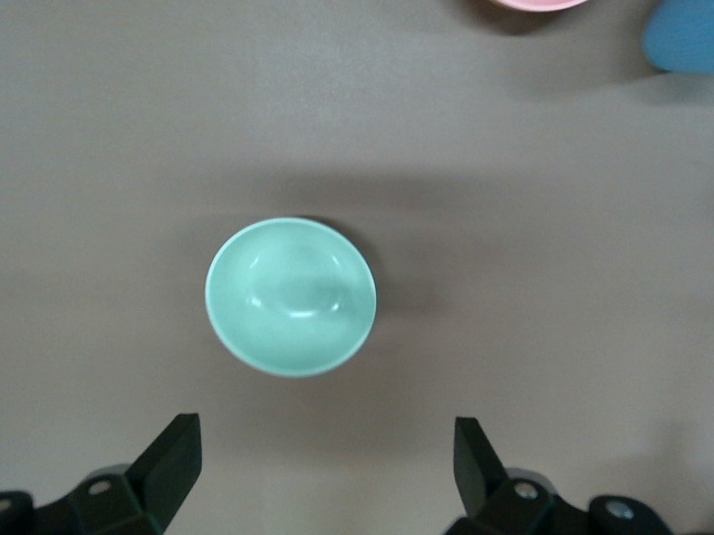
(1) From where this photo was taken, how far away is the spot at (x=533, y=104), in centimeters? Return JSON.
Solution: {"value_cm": 34.0}
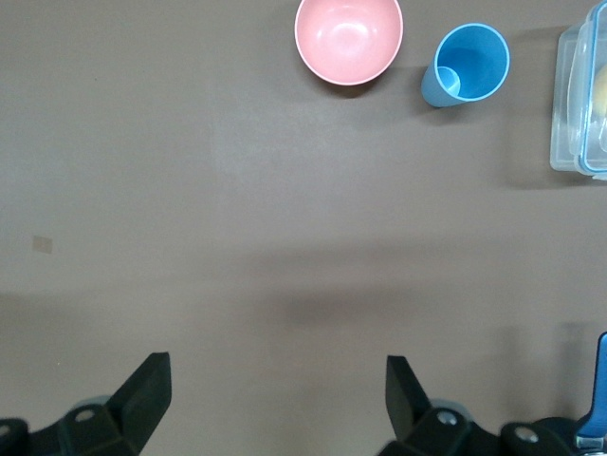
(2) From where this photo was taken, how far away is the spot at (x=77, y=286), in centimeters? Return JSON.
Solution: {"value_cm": 56.4}
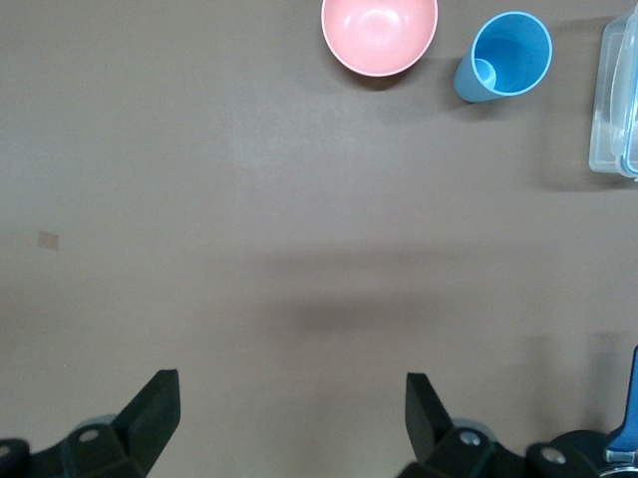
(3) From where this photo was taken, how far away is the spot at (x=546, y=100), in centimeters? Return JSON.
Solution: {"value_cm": 49.8}
